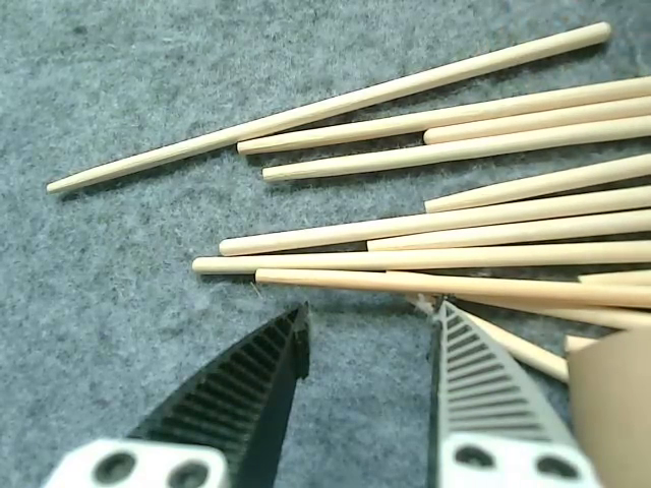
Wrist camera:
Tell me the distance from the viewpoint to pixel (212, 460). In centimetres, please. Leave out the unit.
7.2
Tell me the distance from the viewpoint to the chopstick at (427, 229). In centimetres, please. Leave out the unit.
13.5
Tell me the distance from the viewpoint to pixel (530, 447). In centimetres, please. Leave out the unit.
6.7
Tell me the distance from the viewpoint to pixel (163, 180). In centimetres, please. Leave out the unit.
16.3
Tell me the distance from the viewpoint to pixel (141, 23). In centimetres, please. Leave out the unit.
17.5
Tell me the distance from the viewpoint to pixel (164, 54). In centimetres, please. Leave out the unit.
17.1
